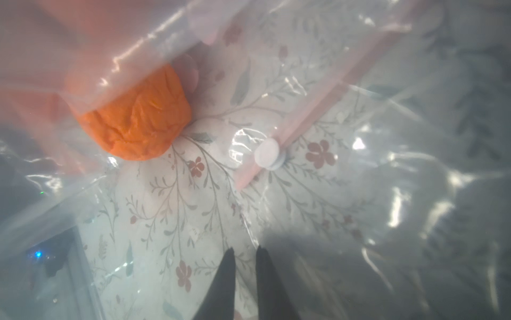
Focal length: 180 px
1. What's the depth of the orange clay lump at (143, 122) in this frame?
4.2 inches
